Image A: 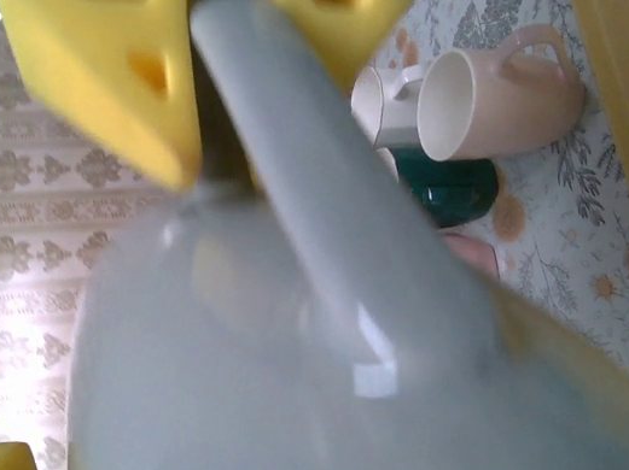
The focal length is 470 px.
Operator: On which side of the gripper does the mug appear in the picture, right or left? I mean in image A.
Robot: Right.
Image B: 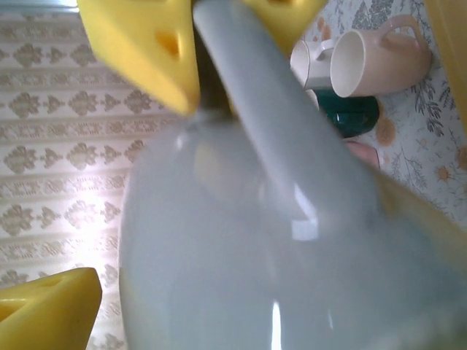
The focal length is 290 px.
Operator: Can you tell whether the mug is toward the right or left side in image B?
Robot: Right.
